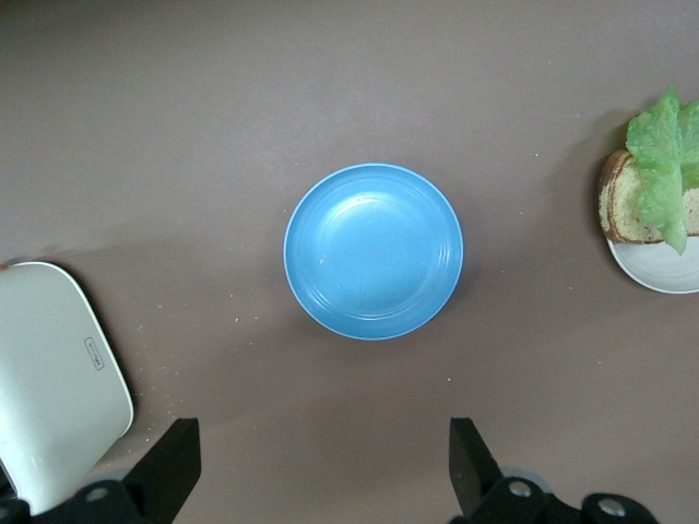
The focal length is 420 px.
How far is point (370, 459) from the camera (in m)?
0.55
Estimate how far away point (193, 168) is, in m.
0.47
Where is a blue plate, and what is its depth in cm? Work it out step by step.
Position in the image: (375, 242)
Endpoints: (310, 314), (436, 189)
Span in the image = √((436 − 310)² + (314 − 189)²) = 177 px
Actual span ≈ 19.8 cm
Distance from the camera = focal length × actual span ÷ span in the image = 420 × 19.8 ÷ 177 = 47.0 cm
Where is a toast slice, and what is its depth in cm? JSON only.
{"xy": [623, 185], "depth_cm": 43.4}
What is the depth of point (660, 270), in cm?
49.4
